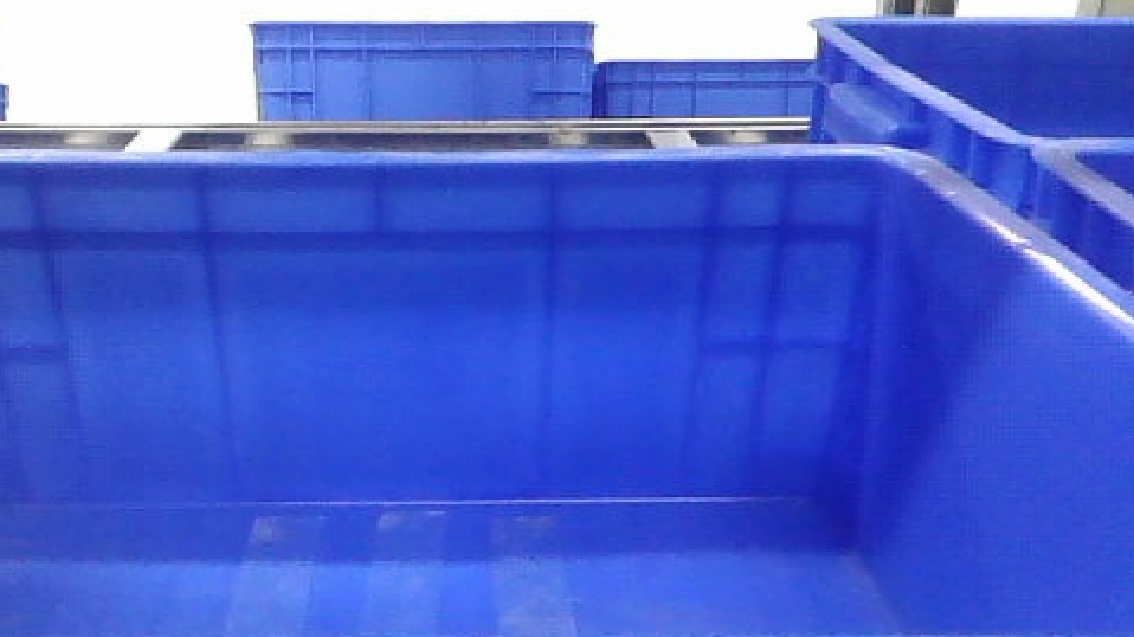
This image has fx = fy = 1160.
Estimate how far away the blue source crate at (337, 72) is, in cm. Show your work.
Actual size ≈ 42.7 cm
Opposite edges: (257, 73), (593, 70)
Size in pixels = √((593 − 257)² + (73 − 70)²) = 336 px
Depth = focal length × actual size / size in pixels = 1160 × 42.7 / 336 = 147.4 cm
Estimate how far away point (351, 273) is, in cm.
47.5
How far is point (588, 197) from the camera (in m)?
0.46
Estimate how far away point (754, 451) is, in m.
0.52
